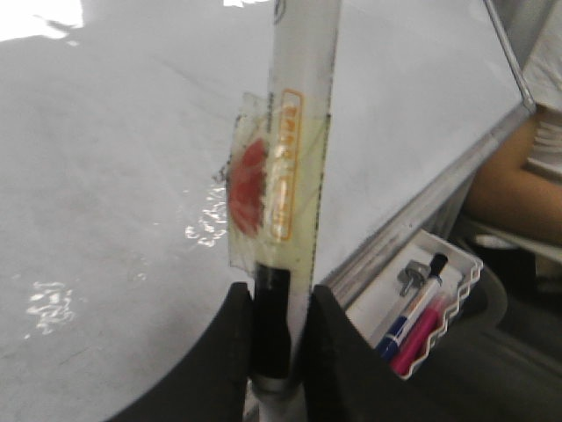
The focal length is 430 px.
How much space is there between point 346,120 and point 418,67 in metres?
0.123

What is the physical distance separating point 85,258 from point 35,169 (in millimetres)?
34

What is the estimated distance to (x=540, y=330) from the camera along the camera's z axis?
0.783 meters

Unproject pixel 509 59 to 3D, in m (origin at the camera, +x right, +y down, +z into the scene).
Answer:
(0.266, -0.156, 0.510)

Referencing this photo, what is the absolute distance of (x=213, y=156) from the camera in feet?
0.652

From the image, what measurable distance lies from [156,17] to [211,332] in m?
0.157

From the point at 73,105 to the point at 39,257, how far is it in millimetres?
57

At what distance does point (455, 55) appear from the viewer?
1.357 ft

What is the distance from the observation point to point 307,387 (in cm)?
10.1

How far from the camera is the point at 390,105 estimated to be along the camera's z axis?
317mm

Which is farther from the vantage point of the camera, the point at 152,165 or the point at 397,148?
the point at 397,148

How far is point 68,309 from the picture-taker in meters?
0.143

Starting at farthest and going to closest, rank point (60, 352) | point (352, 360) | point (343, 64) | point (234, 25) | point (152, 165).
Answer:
point (343, 64) → point (234, 25) → point (152, 165) → point (60, 352) → point (352, 360)

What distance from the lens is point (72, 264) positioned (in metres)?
0.146

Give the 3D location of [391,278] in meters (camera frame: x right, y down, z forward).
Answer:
(0.120, 0.093, 0.475)

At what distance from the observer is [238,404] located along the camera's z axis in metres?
0.066

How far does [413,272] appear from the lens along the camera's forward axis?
0.471 metres

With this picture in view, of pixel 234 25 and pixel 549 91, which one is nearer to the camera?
pixel 234 25

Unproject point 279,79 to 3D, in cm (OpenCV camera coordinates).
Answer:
(0.0, -2.3, 8.6)

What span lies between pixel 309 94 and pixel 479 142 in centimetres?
36.5

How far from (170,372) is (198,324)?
0.101m

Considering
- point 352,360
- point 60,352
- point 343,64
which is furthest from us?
point 343,64

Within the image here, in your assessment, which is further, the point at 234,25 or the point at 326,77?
the point at 234,25
